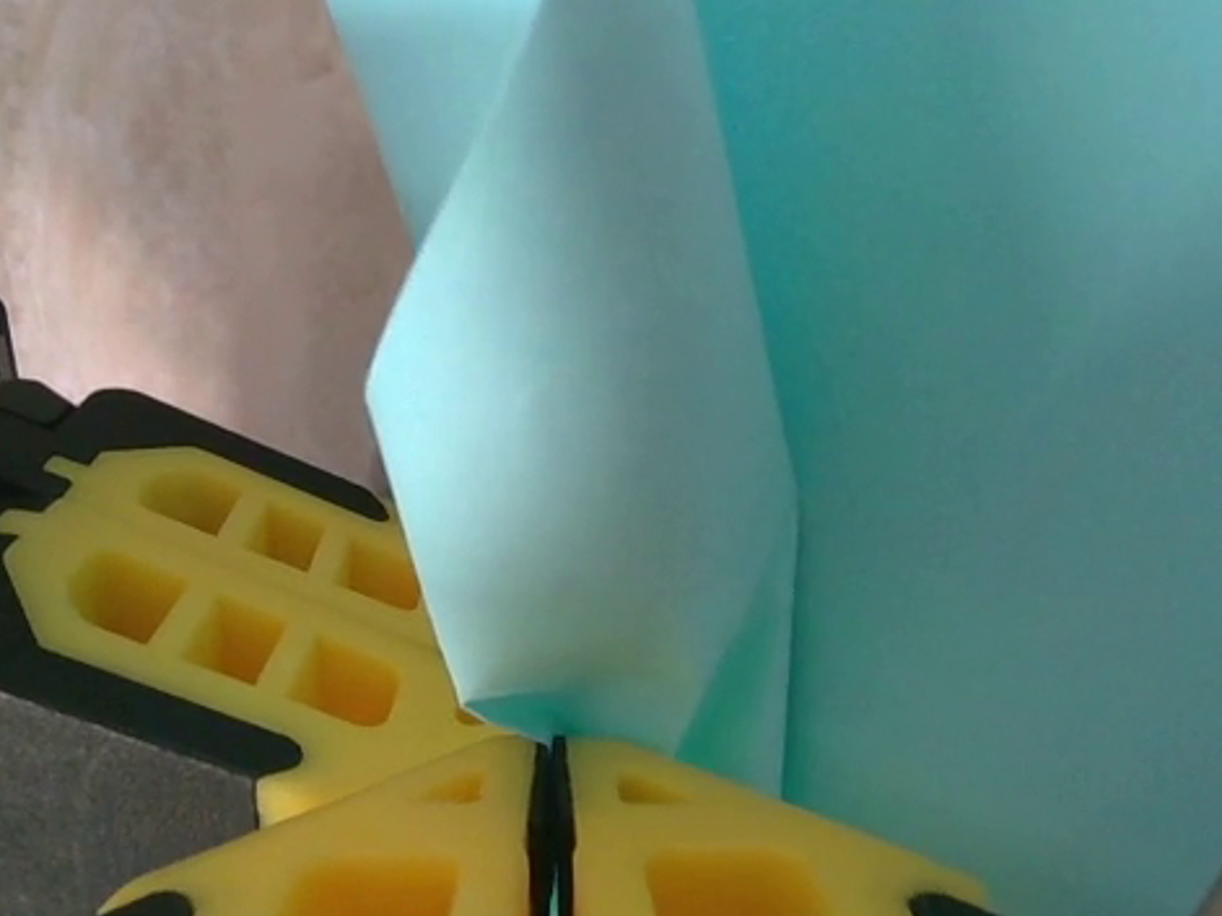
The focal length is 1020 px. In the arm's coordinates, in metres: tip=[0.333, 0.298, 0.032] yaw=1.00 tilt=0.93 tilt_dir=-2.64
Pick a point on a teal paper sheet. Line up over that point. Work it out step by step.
Teal paper sheet: pixel (1036, 37)
Where the gripper would land: (708, 728)
Offset right in the image ≈ 0.034 m
Offset up in the image ≈ 0.064 m
Image right, in the arm's axes = (cos(yaw), sin(yaw)) = (cos(1.00), sin(1.00)) = (0.540, 0.841)
Image up, in the arm's axes = (-sin(yaw), cos(yaw)) = (-0.841, 0.540)
Move = offset right · image right + offset up · image up = 0.034 · (0.540, 0.841) + 0.064 · (-0.841, 0.540) = (-0.035, 0.063) m
New position = tip + move = (0.333, 0.298) + (-0.035, 0.063) = (0.298, 0.361) m
Distance to move = √((-0.035)² + 0.063²) = 0.072 m
Lined up before the move (within 0.02 m)? 0.072 ≥ 0.02, so no
